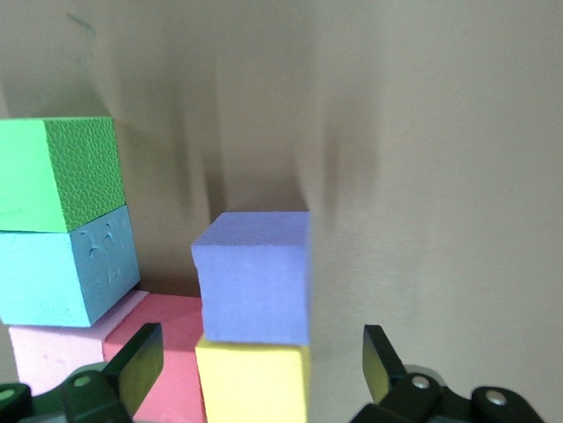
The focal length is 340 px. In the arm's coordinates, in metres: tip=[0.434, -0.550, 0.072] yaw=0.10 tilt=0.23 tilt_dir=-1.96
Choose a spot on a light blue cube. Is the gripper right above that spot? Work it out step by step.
Light blue cube: pixel (66, 263)
Going straight down, the gripper lands at: (269, 320)
Gap right in the picture: about -0.115 m
Gap up in the picture: about 0.029 m
Picture right, in the arm's axes = (cos(yaw), sin(yaw)) = (cos(0.10), sin(0.10)) = (0.995, 0.100)
Picture up, in the arm's axes = (-sin(yaw), cos(yaw)) = (-0.100, 0.995)
Move = gap right * picture right + gap up * picture up = -0.115 * (0.995, 0.100) + 0.029 * (-0.100, 0.995) = (-0.117, 0.017) m
Goal = tip + move = (0.434, -0.550) + (-0.117, 0.017) = (0.317, -0.533) m
Length of the move = sqrt((-0.117)^2 + 0.017^2) = 0.118 m
Lined up (within 0.02 m)? 0.118 >= 0.02, so no
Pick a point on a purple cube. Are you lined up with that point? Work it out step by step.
Purple cube: pixel (253, 276)
Going straight down, the gripper lands at: (269, 320)
Gap right in the picture: about -0.007 m
Gap up in the picture: about 0.026 m
Picture right, in the arm's axes = (cos(yaw), sin(yaw)) = (cos(0.10), sin(0.10)) = (0.995, 0.100)
Picture up, in the arm's axes = (-sin(yaw), cos(yaw)) = (-0.100, 0.995)
Move = gap right * picture right + gap up * picture up = -0.007 * (0.995, 0.100) + 0.026 * (-0.100, 0.995) = (-0.010, 0.025) m
Goal = tip + move = (0.434, -0.550) + (-0.010, 0.025) = (0.424, -0.525) m
Length of the move = sqrt((-0.010)^2 + 0.025^2) = 0.027 m
Lined up (within 0.02 m)? 0.027 >= 0.02, so no
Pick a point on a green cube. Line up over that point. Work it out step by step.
Green cube: pixel (57, 172)
Going straight down, the gripper lands at: (269, 320)
Gap right in the picture: about -0.111 m
Gap up in the picture: about 0.079 m
Picture right, in the arm's axes = (cos(yaw), sin(yaw)) = (cos(0.10), sin(0.10)) = (0.995, 0.100)
Picture up, in the arm's axes = (-sin(yaw), cos(yaw)) = (-0.100, 0.995)
Move = gap right * picture right + gap up * picture up = -0.111 * (0.995, 0.100) + 0.079 * (-0.100, 0.995) = (-0.118, 0.068) m
Goal = tip + move = (0.434, -0.550) + (-0.118, 0.068) = (0.316, -0.482) m
Length of the move = sqrt((-0.118)^2 + 0.068^2) = 0.136 m
Lined up to begin with (within 0.02 m)? 0.136 >= 0.02, so no
